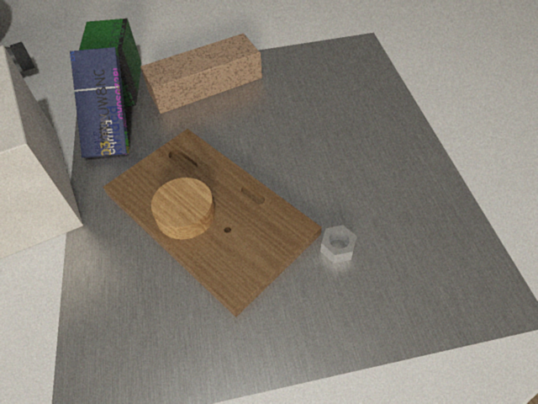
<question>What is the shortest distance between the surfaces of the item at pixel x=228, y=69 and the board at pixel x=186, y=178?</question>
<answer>4.7 cm</answer>
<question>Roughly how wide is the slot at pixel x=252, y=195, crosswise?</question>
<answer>0.9 cm</answer>
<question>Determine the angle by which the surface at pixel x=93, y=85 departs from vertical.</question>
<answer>51 degrees</answer>
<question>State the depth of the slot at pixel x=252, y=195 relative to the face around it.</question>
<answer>0.4 cm</answer>
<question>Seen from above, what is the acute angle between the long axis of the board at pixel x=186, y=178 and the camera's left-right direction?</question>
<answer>44 degrees</answer>
